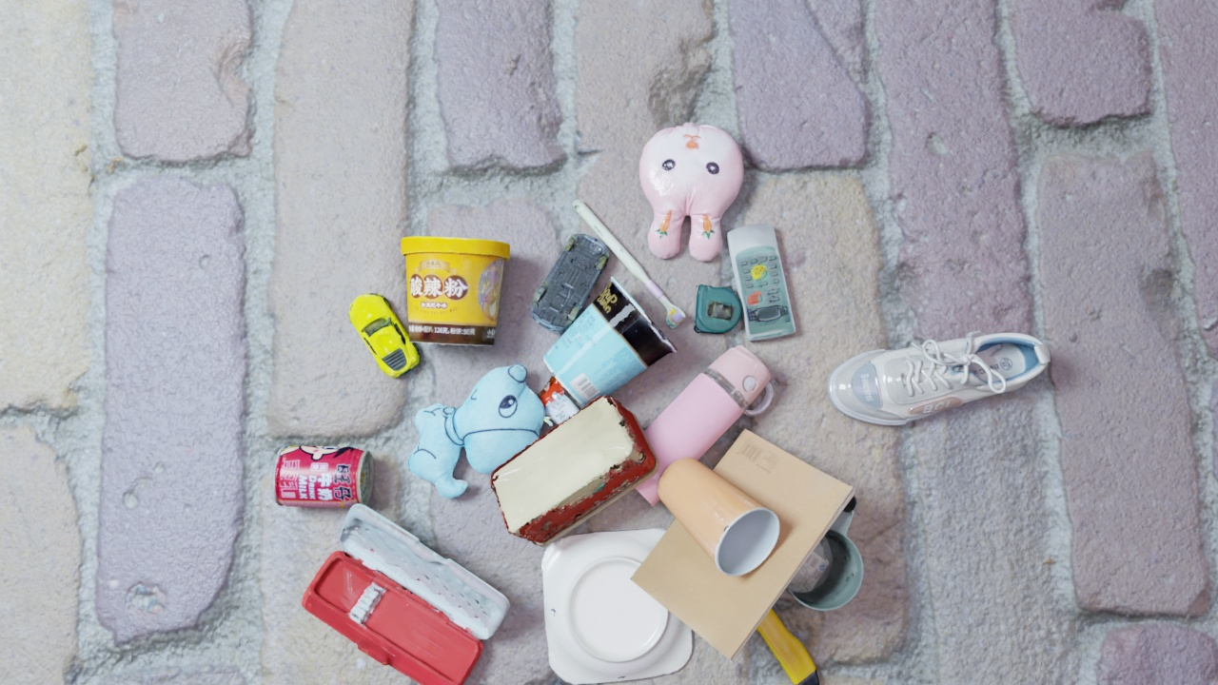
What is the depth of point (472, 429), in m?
0.948
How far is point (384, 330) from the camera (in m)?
0.976
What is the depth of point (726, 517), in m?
0.859
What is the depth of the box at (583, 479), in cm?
92.1
